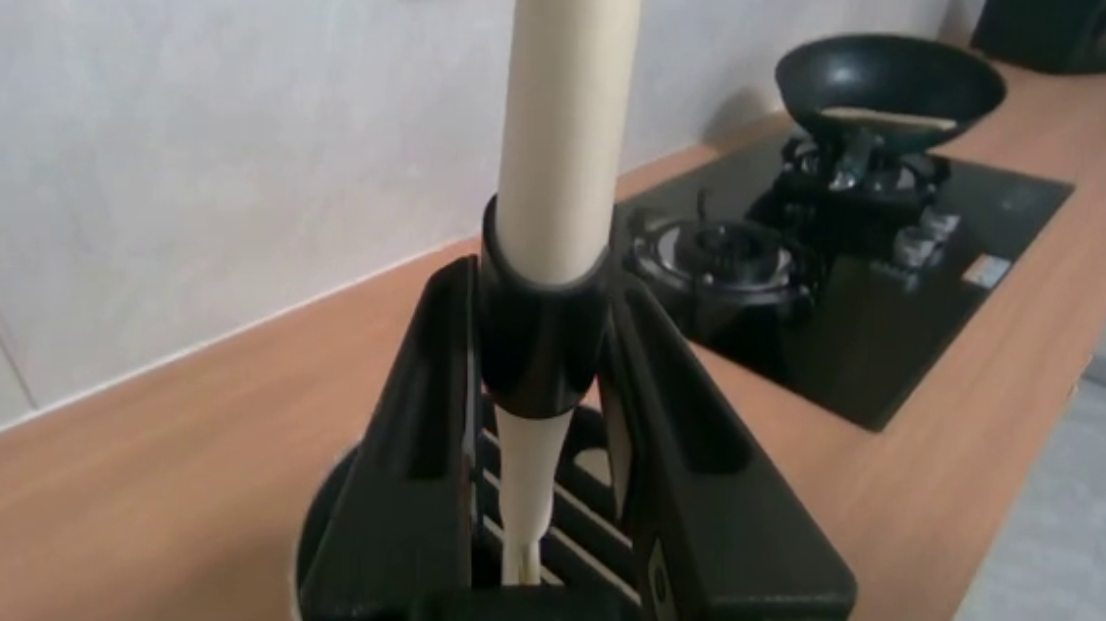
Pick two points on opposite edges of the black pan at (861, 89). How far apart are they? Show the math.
Actual size ≈ 26.5 cm
Edge pixels: (777, 77), (993, 108)
Size in the image = √((993 − 777)² + (108 − 77)²) = 218 px
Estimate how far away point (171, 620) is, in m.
0.39
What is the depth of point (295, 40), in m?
0.59
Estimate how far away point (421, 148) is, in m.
0.75
